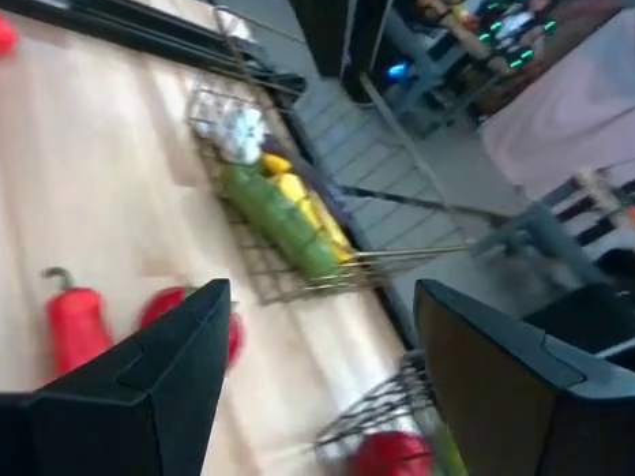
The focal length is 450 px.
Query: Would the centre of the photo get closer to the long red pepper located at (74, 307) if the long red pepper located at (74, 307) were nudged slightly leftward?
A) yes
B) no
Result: B
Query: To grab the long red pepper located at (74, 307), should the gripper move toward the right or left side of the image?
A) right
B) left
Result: B
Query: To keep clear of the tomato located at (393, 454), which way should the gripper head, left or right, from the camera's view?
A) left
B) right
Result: A
